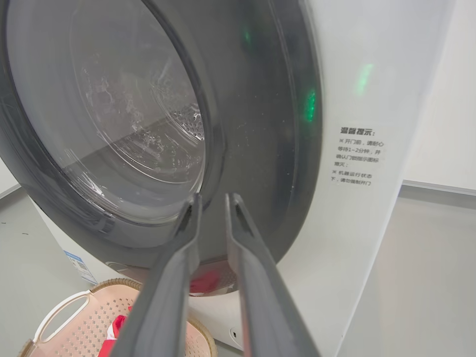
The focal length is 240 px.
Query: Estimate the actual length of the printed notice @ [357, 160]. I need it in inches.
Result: 1.6 inches.
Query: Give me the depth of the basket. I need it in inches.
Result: 15.9 inches.
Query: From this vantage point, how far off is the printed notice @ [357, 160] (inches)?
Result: 6.2 inches.
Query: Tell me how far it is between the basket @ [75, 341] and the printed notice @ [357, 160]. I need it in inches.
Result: 19.1 inches.
